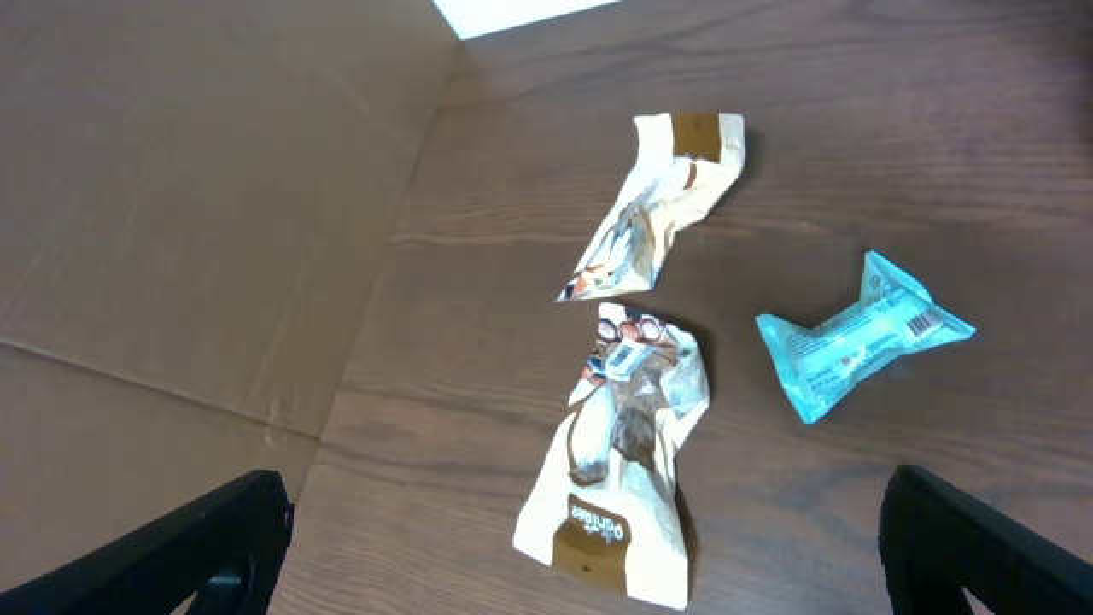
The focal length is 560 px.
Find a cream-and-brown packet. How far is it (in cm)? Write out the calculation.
Location: (689, 164)
Edges: (625, 291), (700, 113)
Apparent size = sqrt((700 - 625)^2 + (291 - 113)^2) = 193 px
Physical size ≈ 17.7 cm
Depth = focal length * physical size / apparent size = 560 * 17.7 / 193 = 51.4 cm
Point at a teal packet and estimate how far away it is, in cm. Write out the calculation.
Location: (894, 325)
Edges: (778, 371), (926, 290)
Apparent size = sqrt((926 - 778)^2 + (371 - 290)^2) = 169 px
Physical size ≈ 11.3 cm
Depth = focal length * physical size / apparent size = 560 * 11.3 / 169 = 37.4 cm
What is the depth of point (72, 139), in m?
0.425
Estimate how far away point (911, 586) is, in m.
0.087
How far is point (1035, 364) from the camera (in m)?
0.364
